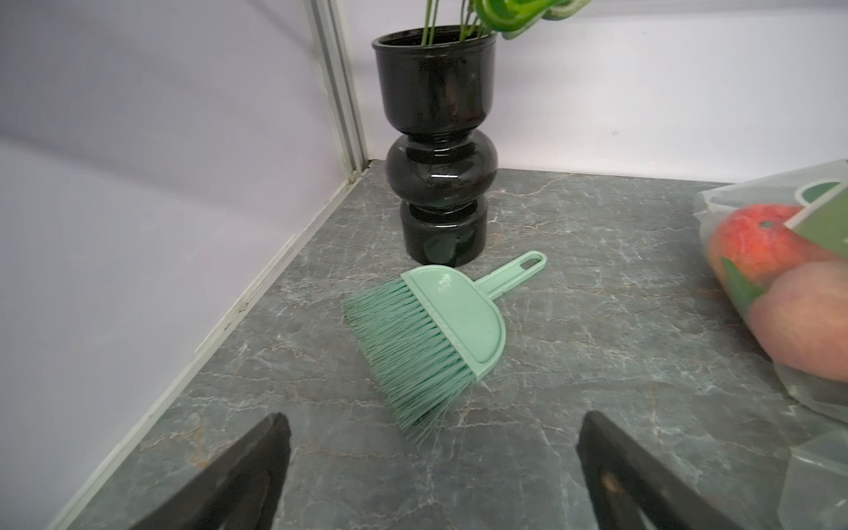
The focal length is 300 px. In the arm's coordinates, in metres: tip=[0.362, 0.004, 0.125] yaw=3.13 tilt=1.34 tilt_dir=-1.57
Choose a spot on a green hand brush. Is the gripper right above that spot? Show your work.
Green hand brush: pixel (428, 326)
Spot straight below the gripper: (441, 518)
Gap right in the image ≈ -0.006 m
Gap up in the image ≈ 0.121 m
Image right, in the arm's axes = (cos(yaw), sin(yaw)) = (cos(3.13), sin(3.13)) = (-1.000, 0.012)
Image up, in the arm's axes = (-sin(yaw), cos(yaw)) = (-0.012, -1.000)
Move = gap right × image right + gap up × image up = -0.006 × (-1.000, 0.012) + 0.121 × (-0.012, -1.000) = (0.005, -0.121) m
Target = tip + move = (0.362, 0.004) + (0.005, -0.121) = (0.367, -0.117) m
Length of the move = √(0.005² + (-0.121)²) = 0.121 m
Lined up (within 0.02 m)? 0.121 ≥ 0.02, so no
